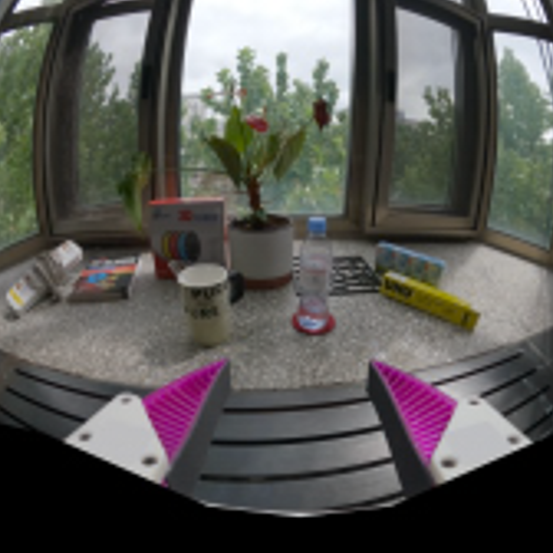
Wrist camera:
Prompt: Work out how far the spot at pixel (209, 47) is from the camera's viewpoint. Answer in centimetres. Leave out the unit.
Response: 76.0

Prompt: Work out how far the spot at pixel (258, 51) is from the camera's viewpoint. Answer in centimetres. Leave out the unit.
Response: 78.4

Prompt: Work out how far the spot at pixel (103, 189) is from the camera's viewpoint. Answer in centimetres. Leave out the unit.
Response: 92.2

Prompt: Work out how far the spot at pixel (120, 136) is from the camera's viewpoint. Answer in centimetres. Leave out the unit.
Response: 84.4

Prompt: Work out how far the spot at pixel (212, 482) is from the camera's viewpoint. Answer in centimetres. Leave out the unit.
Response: 27.8

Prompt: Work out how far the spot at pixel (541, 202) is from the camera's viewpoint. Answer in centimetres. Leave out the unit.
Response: 78.2

